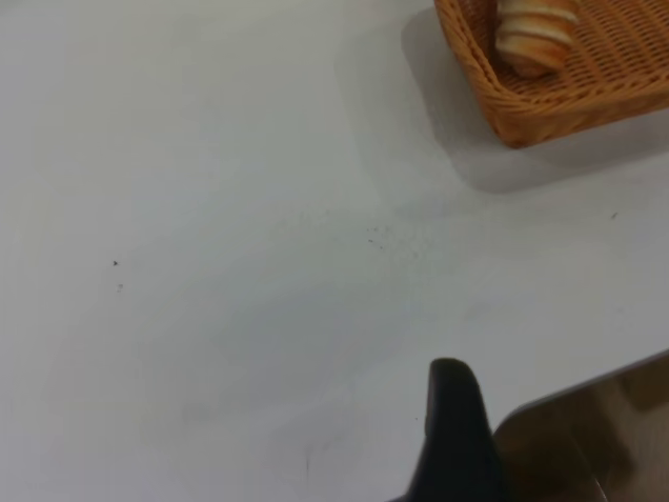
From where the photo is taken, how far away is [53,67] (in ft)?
1.72

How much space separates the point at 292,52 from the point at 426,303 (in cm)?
24.2

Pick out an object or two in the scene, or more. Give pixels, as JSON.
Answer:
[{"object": "basket", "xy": [544, 108]}, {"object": "bread", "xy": [533, 35]}]

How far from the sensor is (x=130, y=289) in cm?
42.2

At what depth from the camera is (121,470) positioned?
364mm

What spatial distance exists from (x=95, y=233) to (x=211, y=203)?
81 mm

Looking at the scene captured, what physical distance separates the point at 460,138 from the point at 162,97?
22.7 cm

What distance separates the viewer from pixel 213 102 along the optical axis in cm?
49.4

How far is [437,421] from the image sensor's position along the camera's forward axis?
10.5 cm

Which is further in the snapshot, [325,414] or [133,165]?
[133,165]

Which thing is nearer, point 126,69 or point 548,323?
point 548,323

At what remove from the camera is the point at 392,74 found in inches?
19.91

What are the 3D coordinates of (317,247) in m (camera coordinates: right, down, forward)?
(-0.012, -0.002, 0.430)

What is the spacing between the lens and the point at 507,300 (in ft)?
1.31

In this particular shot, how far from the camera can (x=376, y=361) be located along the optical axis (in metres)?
0.39

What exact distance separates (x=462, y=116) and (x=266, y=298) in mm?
201

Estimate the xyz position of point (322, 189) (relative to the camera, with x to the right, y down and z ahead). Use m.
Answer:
(-0.009, -0.043, 0.454)
